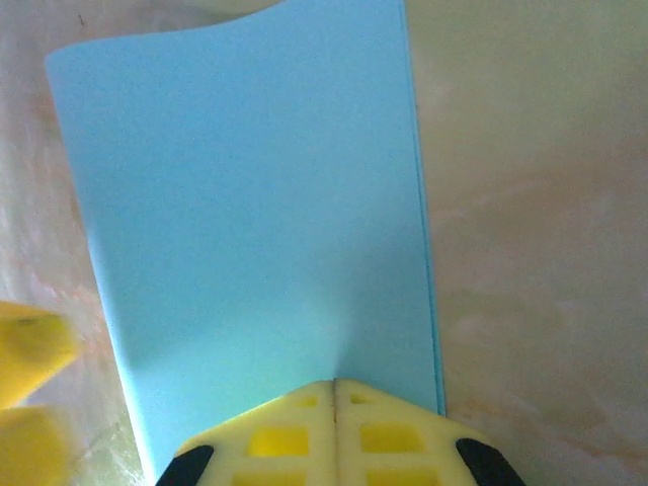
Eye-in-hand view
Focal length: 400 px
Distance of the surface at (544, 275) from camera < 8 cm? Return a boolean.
true
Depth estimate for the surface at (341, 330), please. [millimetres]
The camera sees the surface at (341, 330) at a depth of 88 mm.
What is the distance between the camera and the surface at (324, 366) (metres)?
The camera is separated from the surface at (324, 366) by 0.094 m.
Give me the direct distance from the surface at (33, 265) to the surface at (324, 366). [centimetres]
The distance from the surface at (33, 265) to the surface at (324, 366) is 20.6 cm.
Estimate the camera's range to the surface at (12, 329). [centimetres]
The z-distance from the camera to the surface at (12, 329) is 11.4 cm.
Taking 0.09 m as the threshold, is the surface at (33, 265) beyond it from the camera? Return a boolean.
true
